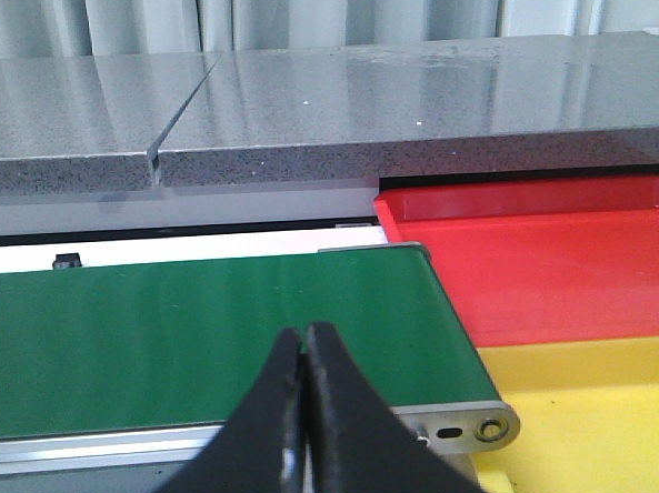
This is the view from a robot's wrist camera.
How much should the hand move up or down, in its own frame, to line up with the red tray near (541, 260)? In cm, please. down 13.0
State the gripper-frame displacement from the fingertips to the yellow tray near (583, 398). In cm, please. right 16.7, down 14.4, forward 17.0
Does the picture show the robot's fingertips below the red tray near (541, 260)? yes
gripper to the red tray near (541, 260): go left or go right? right
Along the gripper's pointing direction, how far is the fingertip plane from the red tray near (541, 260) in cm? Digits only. 33.5
